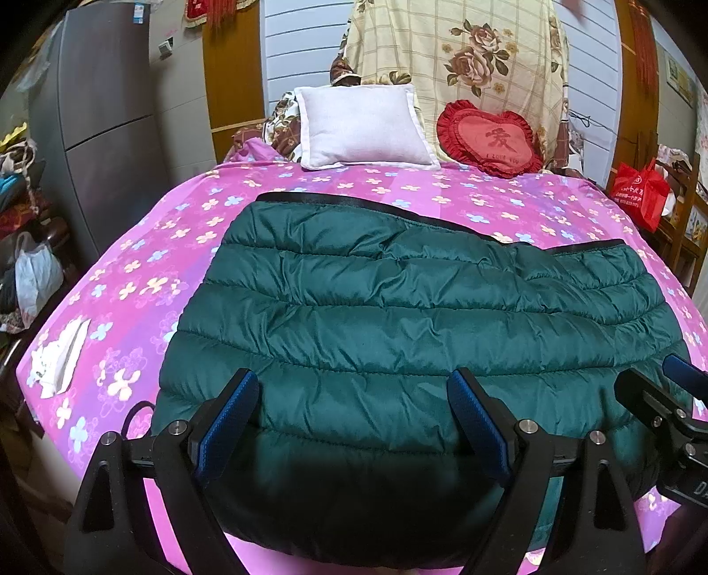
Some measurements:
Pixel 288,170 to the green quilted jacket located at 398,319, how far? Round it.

70 centimetres

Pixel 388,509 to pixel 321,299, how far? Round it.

12 centimetres

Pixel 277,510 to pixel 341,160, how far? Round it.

76 centimetres

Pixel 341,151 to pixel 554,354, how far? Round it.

73 centimetres

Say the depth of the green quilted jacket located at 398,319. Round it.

14 centimetres

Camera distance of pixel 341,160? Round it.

69 centimetres

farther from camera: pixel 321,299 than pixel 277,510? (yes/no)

yes

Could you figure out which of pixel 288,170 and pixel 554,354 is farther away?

pixel 288,170

